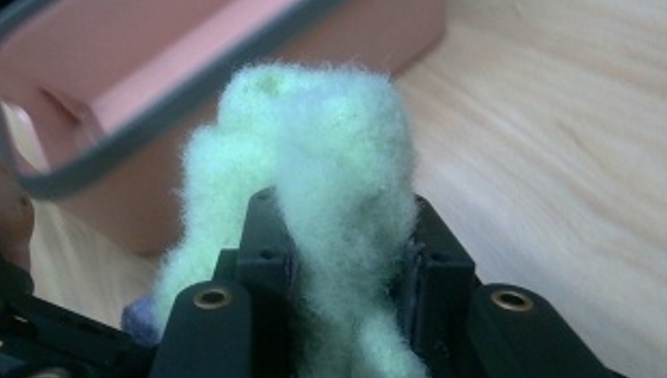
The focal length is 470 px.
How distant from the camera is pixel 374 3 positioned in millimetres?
242

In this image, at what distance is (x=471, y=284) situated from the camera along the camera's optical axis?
75 millimetres

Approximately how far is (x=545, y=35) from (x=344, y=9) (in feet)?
0.416

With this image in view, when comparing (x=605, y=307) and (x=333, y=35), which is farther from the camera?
(x=333, y=35)

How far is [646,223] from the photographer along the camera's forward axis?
208 mm

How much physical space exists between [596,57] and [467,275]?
239mm

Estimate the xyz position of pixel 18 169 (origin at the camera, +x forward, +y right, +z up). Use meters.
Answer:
(0.206, -0.147, 0.009)

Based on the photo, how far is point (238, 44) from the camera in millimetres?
207

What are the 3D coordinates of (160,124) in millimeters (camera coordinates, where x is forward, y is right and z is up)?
(202, -77, 29)

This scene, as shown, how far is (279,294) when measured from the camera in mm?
72

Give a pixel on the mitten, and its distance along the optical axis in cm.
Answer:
[339, 160], 7.4 cm

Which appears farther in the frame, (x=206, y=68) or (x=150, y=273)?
(x=150, y=273)

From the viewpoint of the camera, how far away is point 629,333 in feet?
0.609

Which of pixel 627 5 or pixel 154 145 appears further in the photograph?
pixel 627 5

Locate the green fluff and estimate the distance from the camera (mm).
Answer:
(318,130), 77 mm

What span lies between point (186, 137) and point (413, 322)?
0.552ft

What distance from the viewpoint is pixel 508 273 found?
0.688 feet

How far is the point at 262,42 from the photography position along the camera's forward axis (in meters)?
0.210

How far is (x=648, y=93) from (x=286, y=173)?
23.3 cm
